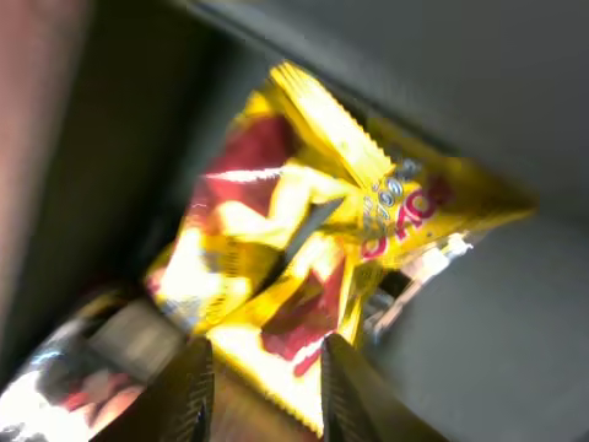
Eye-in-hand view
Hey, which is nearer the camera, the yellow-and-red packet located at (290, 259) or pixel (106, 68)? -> Pixel (106, 68) is closer.
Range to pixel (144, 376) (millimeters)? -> I'd say 132 millimeters.
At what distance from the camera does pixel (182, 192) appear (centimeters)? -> 16.4 centimeters or so.
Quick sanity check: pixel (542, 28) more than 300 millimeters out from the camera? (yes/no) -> No
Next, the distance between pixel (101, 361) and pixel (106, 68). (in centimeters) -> Looks like 9.5 centimeters.
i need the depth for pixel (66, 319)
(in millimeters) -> Pixel (66, 319) sits about 133 millimeters away.
